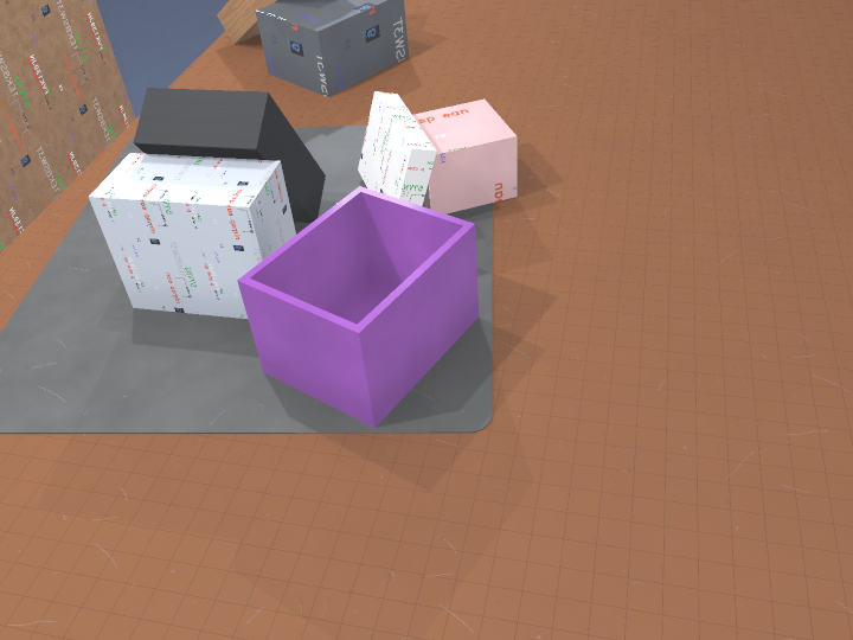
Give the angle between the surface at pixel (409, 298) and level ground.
90 deg
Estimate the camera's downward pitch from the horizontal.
41 deg
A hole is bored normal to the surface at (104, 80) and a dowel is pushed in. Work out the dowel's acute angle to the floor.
0 deg
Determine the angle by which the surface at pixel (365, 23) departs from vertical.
0 deg
